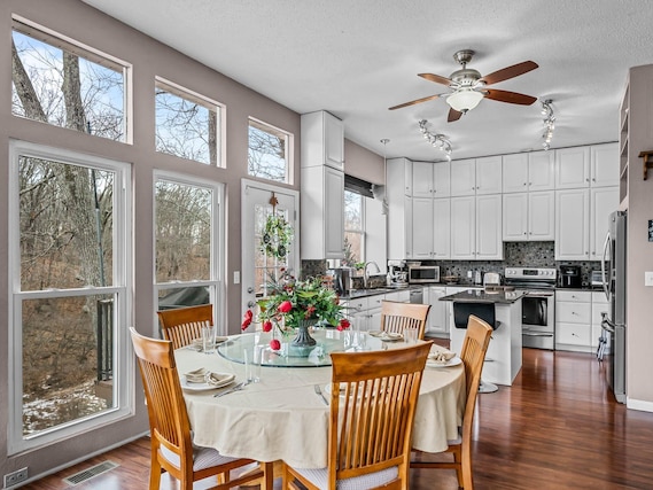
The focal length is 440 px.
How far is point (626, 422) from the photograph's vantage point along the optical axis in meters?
3.30

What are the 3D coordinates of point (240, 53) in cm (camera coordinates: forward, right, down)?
(345, -67, -149)

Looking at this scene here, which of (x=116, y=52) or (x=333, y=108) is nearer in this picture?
(x=116, y=52)

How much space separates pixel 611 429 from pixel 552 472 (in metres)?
0.98

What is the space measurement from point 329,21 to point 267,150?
1.79m

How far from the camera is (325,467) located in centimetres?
163

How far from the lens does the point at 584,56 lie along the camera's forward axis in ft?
11.0

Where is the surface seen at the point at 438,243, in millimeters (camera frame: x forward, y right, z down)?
(7037, 1816, -19)

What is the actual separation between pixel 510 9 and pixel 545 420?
297 cm

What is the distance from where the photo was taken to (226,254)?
3.88m

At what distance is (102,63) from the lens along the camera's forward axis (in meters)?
3.04

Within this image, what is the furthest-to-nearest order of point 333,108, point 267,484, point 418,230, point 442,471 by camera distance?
point 418,230, point 333,108, point 442,471, point 267,484

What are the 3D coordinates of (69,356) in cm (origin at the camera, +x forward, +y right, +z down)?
(284, -162, 70)

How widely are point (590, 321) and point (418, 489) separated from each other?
439cm

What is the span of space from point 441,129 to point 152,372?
4.50 metres

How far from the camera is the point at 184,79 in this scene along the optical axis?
3515 millimetres

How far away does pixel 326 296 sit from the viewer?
7.50 feet

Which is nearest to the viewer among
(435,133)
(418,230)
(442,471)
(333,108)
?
(442,471)

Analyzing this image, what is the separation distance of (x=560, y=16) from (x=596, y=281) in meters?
4.06

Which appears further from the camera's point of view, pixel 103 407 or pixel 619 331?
pixel 619 331

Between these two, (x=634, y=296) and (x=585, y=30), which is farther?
(x=634, y=296)

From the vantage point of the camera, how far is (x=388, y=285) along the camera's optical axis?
22.2 ft

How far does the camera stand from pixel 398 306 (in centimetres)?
316
